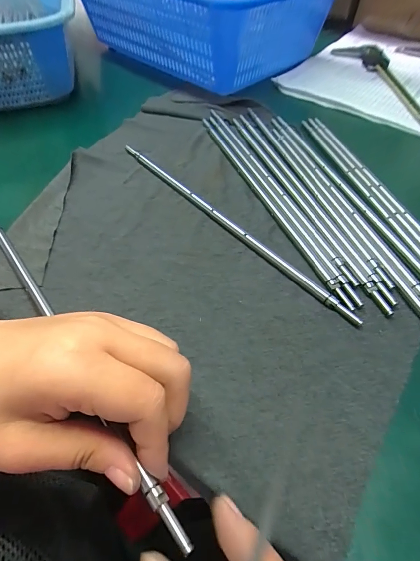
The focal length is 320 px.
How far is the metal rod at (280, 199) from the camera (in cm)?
30.5
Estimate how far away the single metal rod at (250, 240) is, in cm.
28.0
